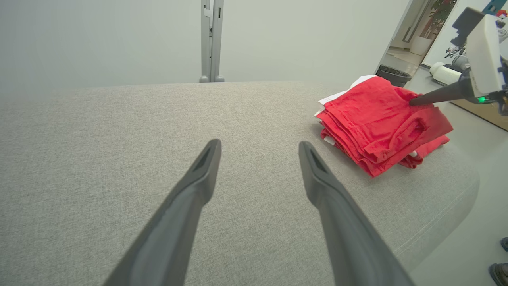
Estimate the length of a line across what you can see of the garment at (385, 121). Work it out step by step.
Physical size ≈ 14.5 cm
Edge pixels: (355, 161), (410, 91)
Size in pixels = sqrt((410 - 355)^2 + (161 - 91)^2) = 89 px
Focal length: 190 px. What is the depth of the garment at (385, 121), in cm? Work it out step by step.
Distance from the camera = focal length * physical size / size in pixels = 190 * 14.5 / 89 = 31.0 cm
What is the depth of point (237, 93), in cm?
44.5
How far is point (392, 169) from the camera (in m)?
0.333
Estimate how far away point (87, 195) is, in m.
0.199
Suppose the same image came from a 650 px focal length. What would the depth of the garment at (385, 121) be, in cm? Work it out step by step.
Distance from the camera = focal length * physical size / size in pixels = 650 * 14.5 / 89 = 105.9 cm
